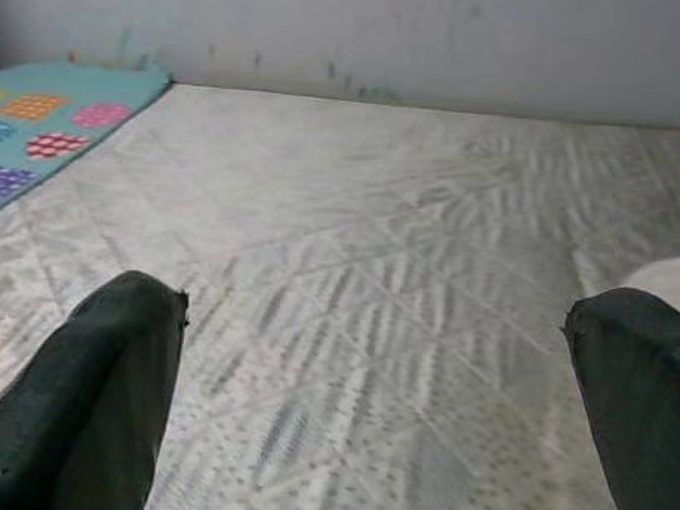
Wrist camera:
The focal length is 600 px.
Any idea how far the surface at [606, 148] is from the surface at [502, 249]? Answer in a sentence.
That's roughly 41.8 cm.
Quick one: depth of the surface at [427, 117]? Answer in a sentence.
It's about 123.3 cm away.
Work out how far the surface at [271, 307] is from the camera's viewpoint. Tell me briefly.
71.6 cm, roughly.
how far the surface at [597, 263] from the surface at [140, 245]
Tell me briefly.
About 62.0 cm apart.
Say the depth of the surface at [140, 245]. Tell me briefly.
82.9 cm or so.
